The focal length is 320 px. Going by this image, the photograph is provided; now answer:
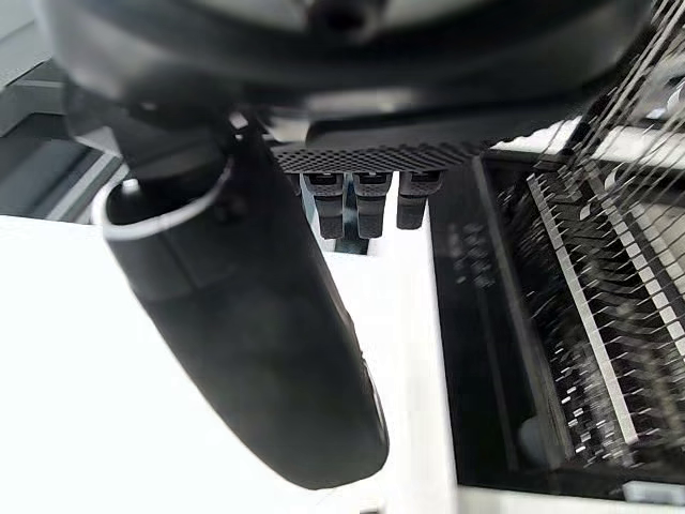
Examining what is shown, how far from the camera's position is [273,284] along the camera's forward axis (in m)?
0.054

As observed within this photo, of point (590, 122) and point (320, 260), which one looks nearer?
point (320, 260)

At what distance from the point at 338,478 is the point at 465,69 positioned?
8.7cm

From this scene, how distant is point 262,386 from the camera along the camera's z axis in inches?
2.37

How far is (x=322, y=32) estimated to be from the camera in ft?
0.128

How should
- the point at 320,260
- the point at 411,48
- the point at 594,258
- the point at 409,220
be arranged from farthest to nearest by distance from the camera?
the point at 594,258
the point at 409,220
the point at 320,260
the point at 411,48

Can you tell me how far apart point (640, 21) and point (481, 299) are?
0.381m

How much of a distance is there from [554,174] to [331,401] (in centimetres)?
65.9

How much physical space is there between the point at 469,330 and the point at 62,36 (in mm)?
387

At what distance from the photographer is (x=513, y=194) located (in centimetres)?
55.4

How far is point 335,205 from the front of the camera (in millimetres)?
154

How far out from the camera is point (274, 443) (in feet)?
0.225

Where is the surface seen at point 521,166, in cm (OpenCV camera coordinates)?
(32.0, -17.8, 59.5)

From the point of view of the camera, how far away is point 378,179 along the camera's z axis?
0.455 feet

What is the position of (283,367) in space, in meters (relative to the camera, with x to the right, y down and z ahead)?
(-0.012, 0.019, 0.060)

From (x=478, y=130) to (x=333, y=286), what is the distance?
40 millimetres

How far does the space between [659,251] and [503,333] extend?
11.96 inches

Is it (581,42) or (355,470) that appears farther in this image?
(355,470)

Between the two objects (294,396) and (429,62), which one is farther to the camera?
(294,396)

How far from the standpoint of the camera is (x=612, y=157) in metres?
0.602

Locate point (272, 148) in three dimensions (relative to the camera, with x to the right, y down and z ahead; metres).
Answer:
(-0.014, -0.022, 0.060)

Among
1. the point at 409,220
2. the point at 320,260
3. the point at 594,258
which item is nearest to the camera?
the point at 320,260

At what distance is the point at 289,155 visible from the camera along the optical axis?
0.241 feet
